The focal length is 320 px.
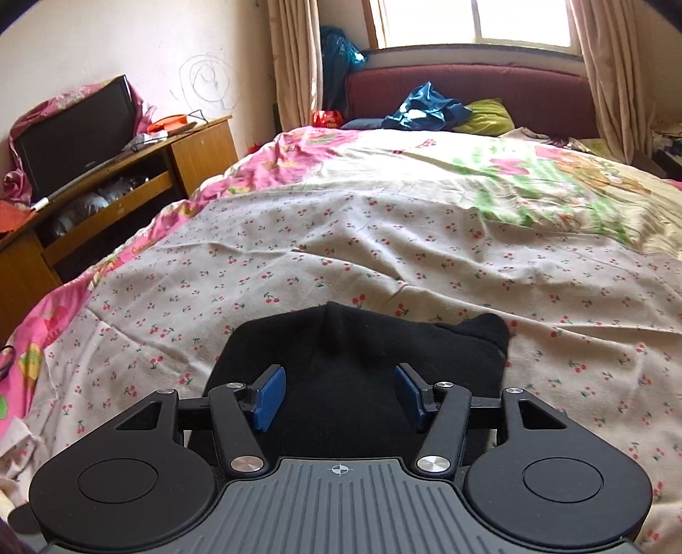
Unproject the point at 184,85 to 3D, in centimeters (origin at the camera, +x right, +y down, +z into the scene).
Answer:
(-92.1, -123.0, 139.7)

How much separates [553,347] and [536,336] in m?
0.020

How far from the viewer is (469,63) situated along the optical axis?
1460mm

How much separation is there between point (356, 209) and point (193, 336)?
27.1 cm

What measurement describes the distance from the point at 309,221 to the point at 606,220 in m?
0.474

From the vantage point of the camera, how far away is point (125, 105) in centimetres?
105.1

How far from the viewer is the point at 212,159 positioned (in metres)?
1.214

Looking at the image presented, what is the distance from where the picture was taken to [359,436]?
0.160m

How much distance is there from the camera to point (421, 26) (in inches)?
59.30

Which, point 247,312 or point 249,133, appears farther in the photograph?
point 249,133

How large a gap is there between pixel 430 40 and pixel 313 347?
7.383ft

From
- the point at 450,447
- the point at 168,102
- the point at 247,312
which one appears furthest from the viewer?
the point at 168,102

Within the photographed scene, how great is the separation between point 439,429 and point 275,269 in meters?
0.315

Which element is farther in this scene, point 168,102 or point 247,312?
point 168,102

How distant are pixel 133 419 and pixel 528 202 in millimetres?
549

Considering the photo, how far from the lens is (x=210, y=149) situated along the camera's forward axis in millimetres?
1188

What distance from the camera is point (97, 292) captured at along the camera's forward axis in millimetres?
400

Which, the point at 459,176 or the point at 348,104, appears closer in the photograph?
the point at 459,176

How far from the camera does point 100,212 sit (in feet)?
2.816

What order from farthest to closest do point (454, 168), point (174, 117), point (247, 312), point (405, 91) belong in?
1. point (405, 91)
2. point (174, 117)
3. point (454, 168)
4. point (247, 312)

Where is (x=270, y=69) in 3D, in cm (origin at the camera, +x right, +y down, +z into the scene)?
(-52.2, -165.5, 186.5)

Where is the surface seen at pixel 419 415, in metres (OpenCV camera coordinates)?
(0.023, 0.036, 0.090)

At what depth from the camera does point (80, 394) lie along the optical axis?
0.261 meters
